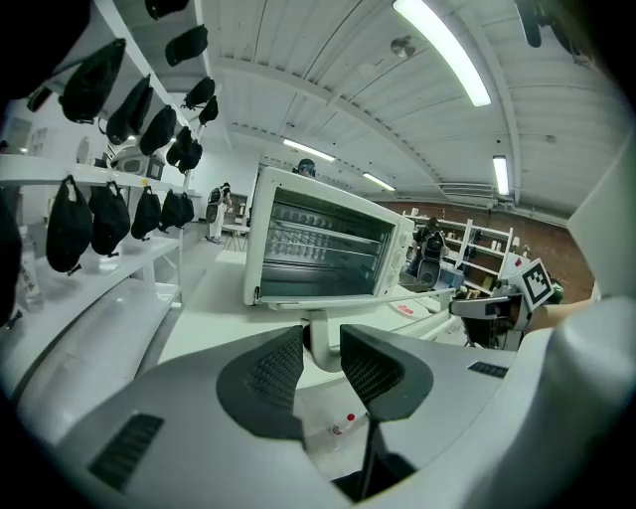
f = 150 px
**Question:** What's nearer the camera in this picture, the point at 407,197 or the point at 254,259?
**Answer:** The point at 254,259.

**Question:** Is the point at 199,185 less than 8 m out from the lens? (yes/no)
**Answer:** Yes.

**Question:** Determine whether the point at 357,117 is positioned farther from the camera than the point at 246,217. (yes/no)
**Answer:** No.

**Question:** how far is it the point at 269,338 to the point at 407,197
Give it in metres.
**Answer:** 5.28 m.

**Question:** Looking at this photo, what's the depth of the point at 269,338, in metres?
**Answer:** 0.08 m.

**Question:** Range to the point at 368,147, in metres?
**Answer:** 2.89 m.

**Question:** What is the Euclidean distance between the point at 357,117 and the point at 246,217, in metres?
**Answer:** 3.79 m.

